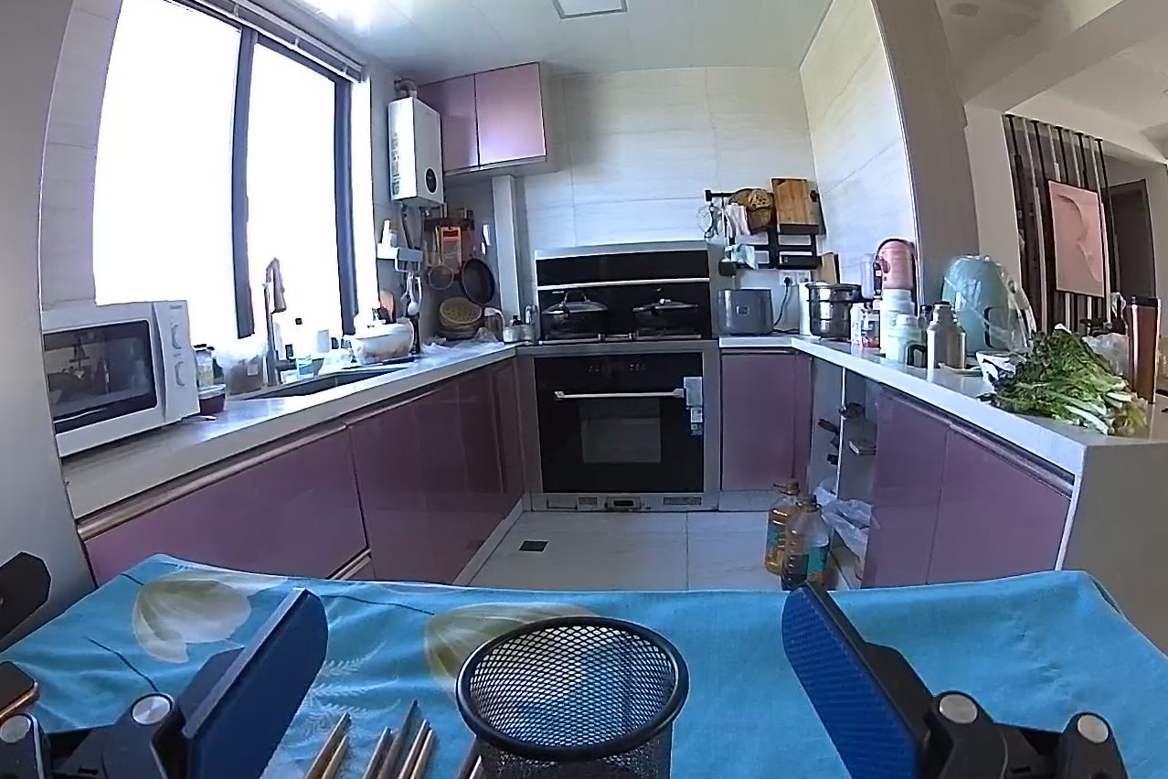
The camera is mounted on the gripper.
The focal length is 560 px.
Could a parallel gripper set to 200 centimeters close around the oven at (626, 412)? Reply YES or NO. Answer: YES
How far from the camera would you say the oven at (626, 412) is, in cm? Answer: About 247.4 centimeters from the camera.
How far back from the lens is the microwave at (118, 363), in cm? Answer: The microwave at (118, 363) sits about 77.3 centimeters away.
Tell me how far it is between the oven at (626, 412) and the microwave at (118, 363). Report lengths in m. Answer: 2.026 meters
